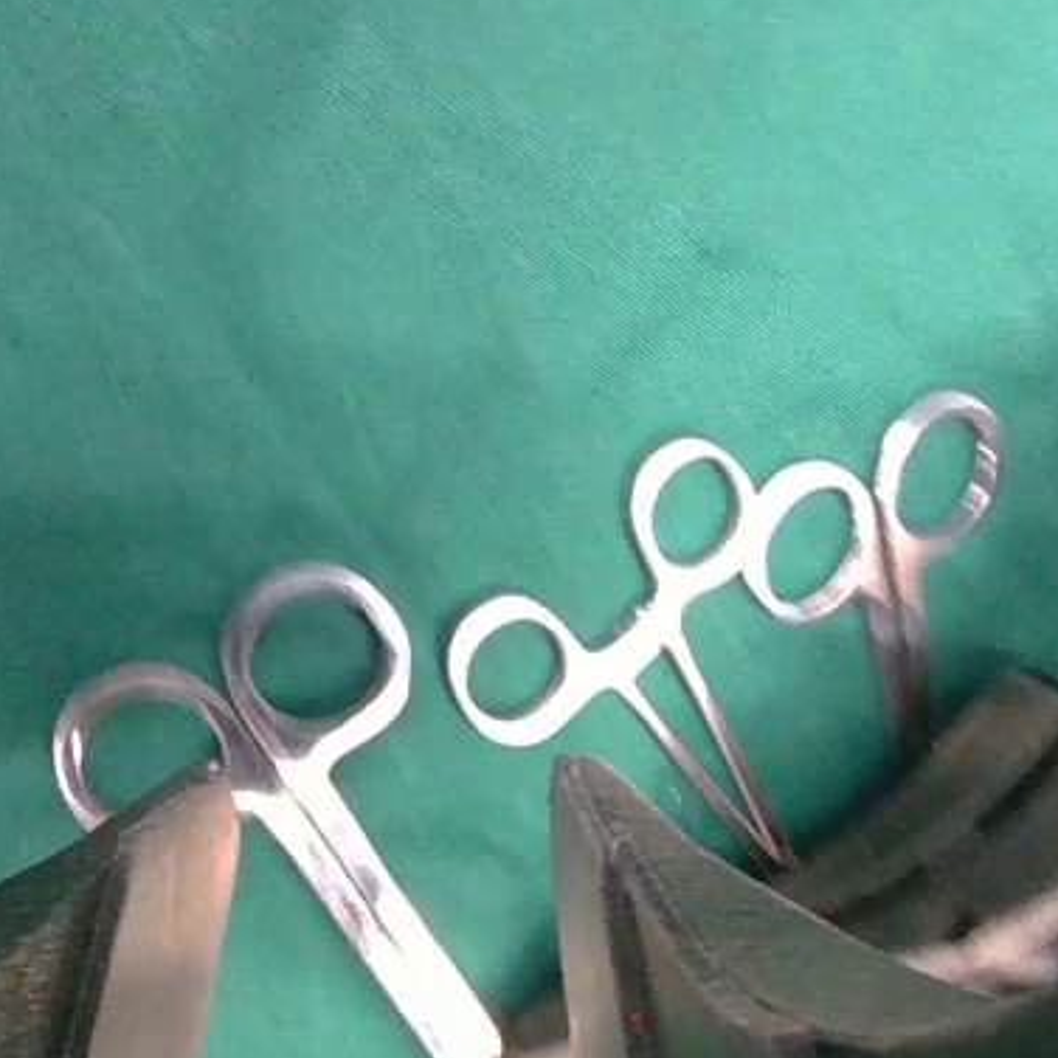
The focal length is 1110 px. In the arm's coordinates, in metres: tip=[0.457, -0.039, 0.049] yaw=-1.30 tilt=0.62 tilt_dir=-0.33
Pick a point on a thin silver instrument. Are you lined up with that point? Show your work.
Thin silver instrument: at (279, 755)
Spot straight below the gripper: (344, 721)
Error right in the image ≈ -0.010 m
Error up in the image ≈ -0.003 m
Image right, in the arm's axes = (cos(yaw), sin(yaw)) = (cos(-1.30), sin(-1.30)) = (0.267, -0.964)
Image up, in the arm's axes = (-sin(yaw), cos(yaw)) = (0.964, 0.267)
Move = error right · image right + error up · image up = -0.010 · (0.267, -0.964) + (-0.003) · (0.964, 0.267) = (-0.006, 0.009) m
Target = tip + move = (0.457, -0.039) + (-0.006, 0.009) = (0.451, -0.030) m
Length of the move = √((-0.006)² + 0.009²) = 0.011 m
Lined up (within 0.02 m)? 0.011 < 0.02, so yes
